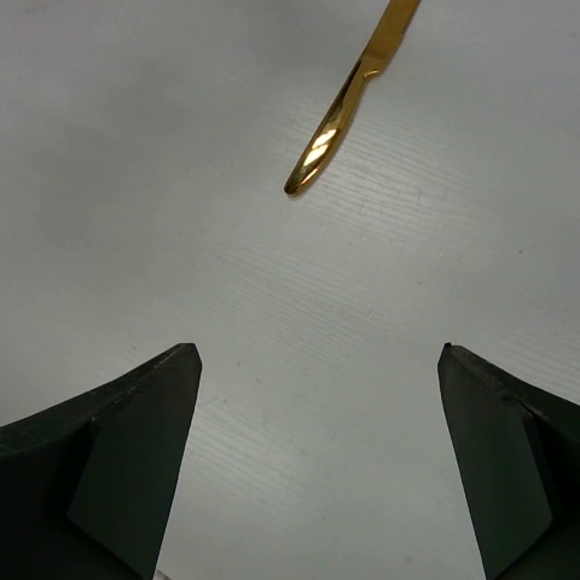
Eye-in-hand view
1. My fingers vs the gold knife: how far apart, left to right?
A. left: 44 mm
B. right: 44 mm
B
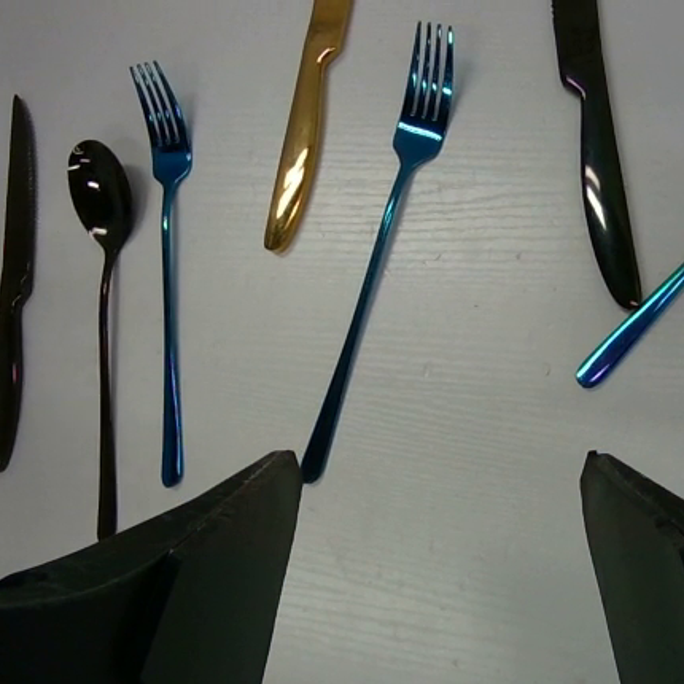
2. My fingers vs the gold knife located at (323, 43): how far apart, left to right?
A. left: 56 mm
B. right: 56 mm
A
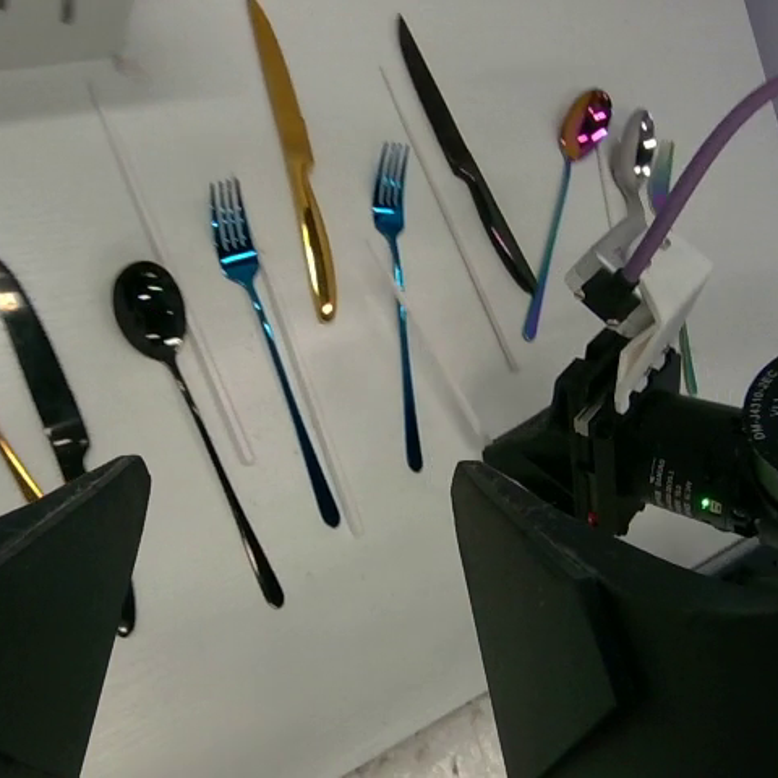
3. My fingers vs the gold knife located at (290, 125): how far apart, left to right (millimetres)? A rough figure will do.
Left: 16 mm.
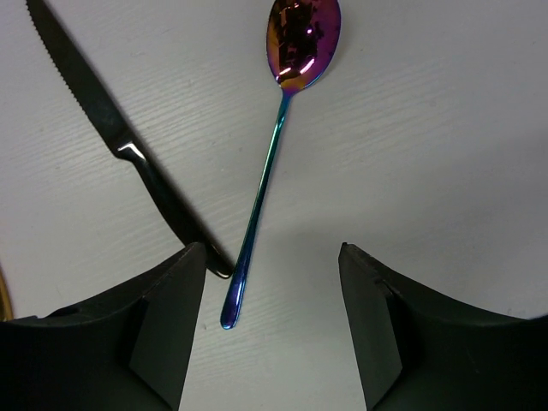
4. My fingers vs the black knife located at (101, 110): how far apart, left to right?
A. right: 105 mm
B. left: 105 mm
B
